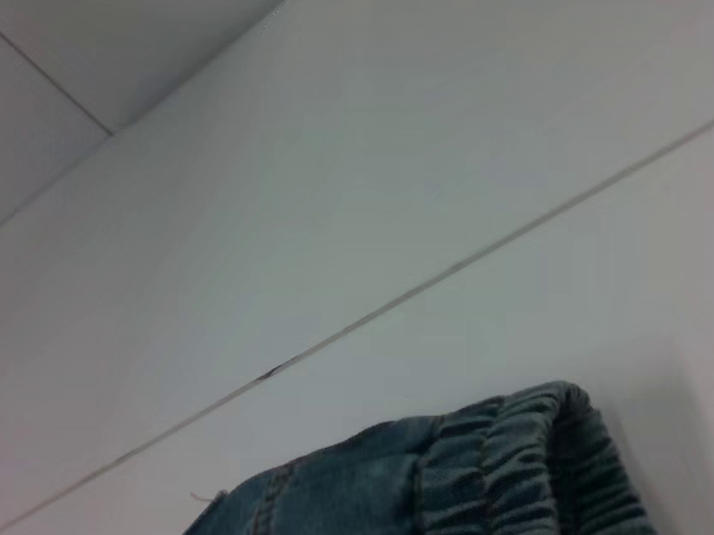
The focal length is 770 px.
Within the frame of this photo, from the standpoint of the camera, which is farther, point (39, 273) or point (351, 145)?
point (39, 273)

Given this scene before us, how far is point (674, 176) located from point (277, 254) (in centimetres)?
24.8

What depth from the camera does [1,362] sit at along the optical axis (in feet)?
2.284

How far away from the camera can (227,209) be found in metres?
0.580

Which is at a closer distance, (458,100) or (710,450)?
(710,450)

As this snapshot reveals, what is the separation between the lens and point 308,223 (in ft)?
1.575

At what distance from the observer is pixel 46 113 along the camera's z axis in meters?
0.925

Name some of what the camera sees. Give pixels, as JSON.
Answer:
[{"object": "gathered waist", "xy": [509, 492]}]

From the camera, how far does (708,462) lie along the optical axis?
0.729ft

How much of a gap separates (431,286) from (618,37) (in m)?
0.158

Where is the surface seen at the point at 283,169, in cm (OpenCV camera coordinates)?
(-5.3, -7.0, 55.9)

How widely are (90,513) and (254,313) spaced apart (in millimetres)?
141

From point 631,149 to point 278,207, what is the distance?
0.842 feet

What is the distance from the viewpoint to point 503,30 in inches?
18.75

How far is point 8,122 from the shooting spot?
933 millimetres

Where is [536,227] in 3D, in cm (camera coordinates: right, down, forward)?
(7.7, -1.7, 33.7)

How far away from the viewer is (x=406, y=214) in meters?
0.412

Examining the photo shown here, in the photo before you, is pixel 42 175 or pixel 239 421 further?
pixel 42 175
